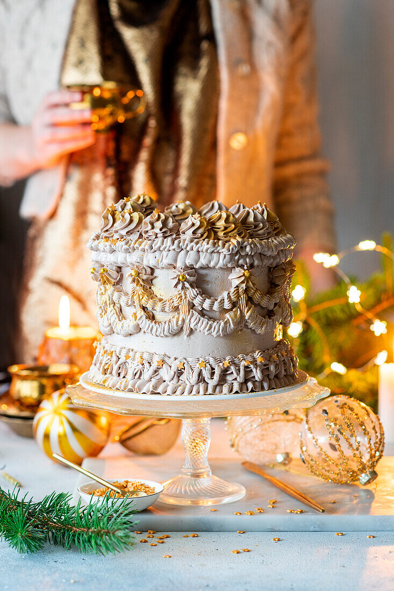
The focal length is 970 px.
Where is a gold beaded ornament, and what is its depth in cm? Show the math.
Position in the image: (341, 441)
Opposite edges: (321, 401), (364, 483)
Size in the image = √((364 − 321)² + (483 − 401)²) = 93 px
Physical size ≈ 9.0 cm
Distance = focal length × physical size / size in the image = 970 × 9.0 / 93 = 93.9 cm
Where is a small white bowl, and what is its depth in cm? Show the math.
Position in the image: (131, 500)
Opposite edges: (78, 491), (159, 495)
Size in the image = √((159 − 78)² + (495 − 491)²) = 81 px
Physical size ≈ 7.3 cm
Distance = focal length × physical size / size in the image = 970 × 7.3 / 81 = 87.4 cm
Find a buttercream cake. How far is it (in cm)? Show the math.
Position in the image: (193, 298)
Opposite edges: (88, 245), (295, 359)
Size in the image = √((295 − 88)² + (359 − 245)²) = 236 px
Physical size ≈ 21.1 cm
Distance = focal length × physical size / size in the image = 970 × 21.1 / 236 = 86.7 cm
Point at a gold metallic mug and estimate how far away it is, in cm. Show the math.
Position in the image: (109, 103)
Opposite edges: (70, 102), (145, 105)
Size in the image = √((145 − 70)² + (105 − 102)²) = 75 px
Physical size ≈ 10.1 cm
Distance = focal length × physical size / size in the image = 970 × 10.1 / 75 = 130.6 cm
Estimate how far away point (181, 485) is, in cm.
93.4
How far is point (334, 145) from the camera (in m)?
1.458
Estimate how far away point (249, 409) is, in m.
0.835
